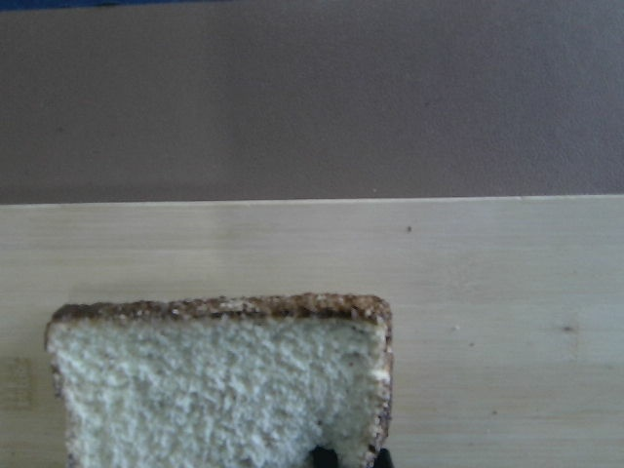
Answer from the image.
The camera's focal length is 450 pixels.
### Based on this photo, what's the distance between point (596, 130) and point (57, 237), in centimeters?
Roughly 19.3 centimeters

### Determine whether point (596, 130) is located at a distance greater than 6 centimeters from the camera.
Yes

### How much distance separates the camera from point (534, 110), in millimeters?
Roughly 159 millimeters

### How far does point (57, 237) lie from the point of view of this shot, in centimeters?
Roughly 15.8 centimeters

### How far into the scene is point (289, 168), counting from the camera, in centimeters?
Roughly 16.5 centimeters

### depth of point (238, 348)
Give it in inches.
Roughly 5.7 inches

